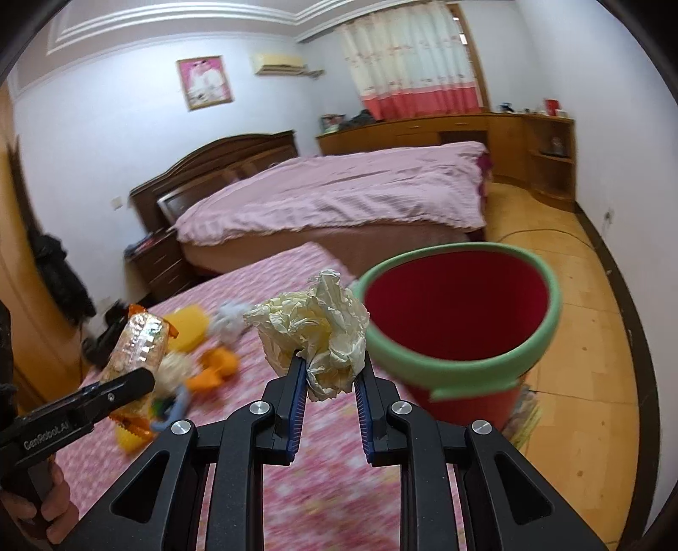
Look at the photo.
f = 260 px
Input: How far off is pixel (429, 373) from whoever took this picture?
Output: Pixel (429, 373) lies at roughly 0.20 metres from the camera.
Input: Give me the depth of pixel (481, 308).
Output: In this image, the depth of pixel (481, 308) is roughly 0.37 metres.
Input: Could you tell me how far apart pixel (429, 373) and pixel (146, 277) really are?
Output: The distance of pixel (429, 373) from pixel (146, 277) is about 2.00 metres.
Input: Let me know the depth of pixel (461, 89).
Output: Pixel (461, 89) has a depth from the camera of 2.14 metres.
